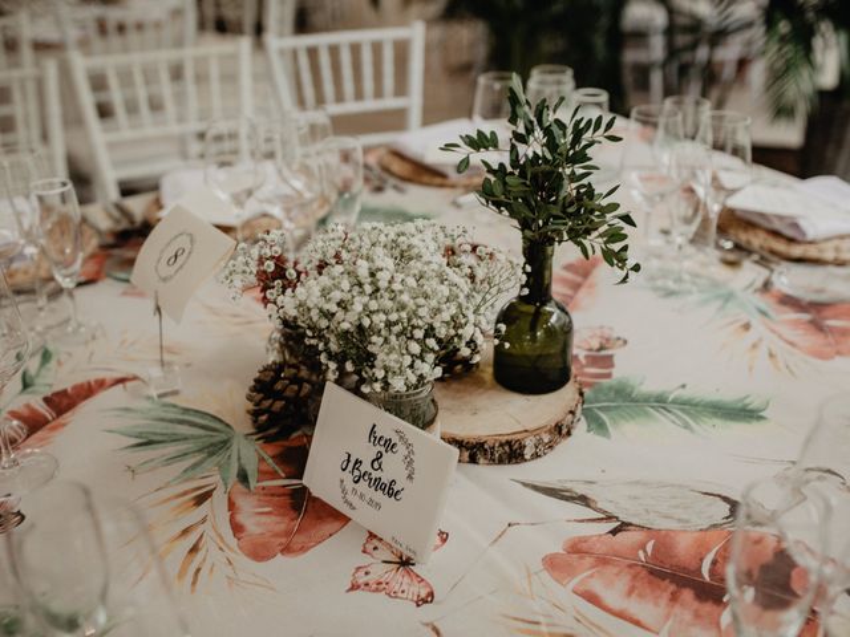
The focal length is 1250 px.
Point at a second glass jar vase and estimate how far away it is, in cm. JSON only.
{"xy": [534, 331], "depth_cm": 132.3}
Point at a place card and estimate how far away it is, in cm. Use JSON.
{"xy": [380, 471], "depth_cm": 118.2}
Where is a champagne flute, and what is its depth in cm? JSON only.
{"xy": [63, 246], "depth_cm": 151.3}
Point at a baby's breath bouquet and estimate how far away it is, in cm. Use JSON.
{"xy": [380, 297], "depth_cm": 114.2}
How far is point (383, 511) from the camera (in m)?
1.179
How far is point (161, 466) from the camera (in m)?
1.296
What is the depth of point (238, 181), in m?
1.691
